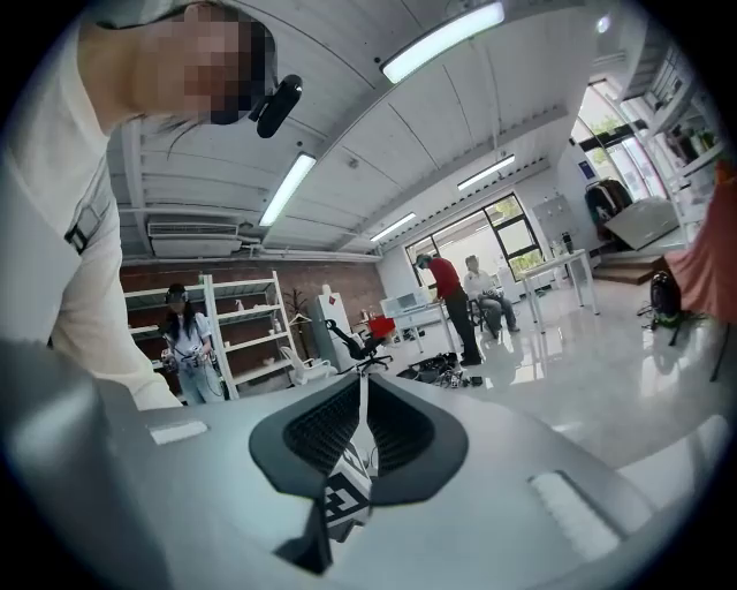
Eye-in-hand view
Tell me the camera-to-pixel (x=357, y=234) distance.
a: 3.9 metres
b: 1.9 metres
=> a
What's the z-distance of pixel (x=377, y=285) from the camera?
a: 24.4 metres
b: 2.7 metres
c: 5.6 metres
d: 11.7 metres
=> c
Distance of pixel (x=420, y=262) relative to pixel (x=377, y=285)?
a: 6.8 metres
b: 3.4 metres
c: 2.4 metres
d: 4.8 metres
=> b
